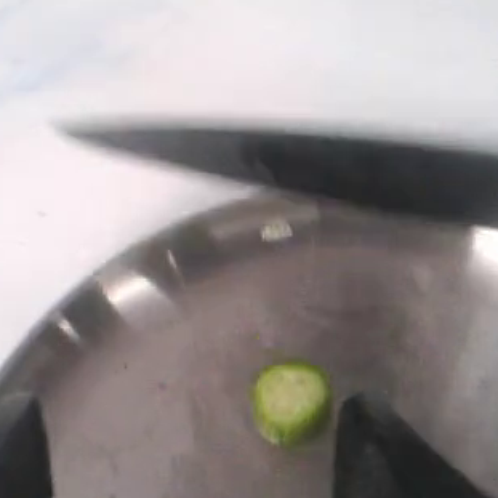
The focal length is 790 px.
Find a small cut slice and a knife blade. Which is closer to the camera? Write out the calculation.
Small cut slice: at (287, 401), depth ≈ 24.3 cm
Knife blade: at (391, 175), depth ≈ 28.2 cm
Depths: 24.3 < 28.2
Answer: small cut slice
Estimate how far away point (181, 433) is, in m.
0.257
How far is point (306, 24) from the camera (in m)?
0.325
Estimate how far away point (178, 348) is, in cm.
27.0
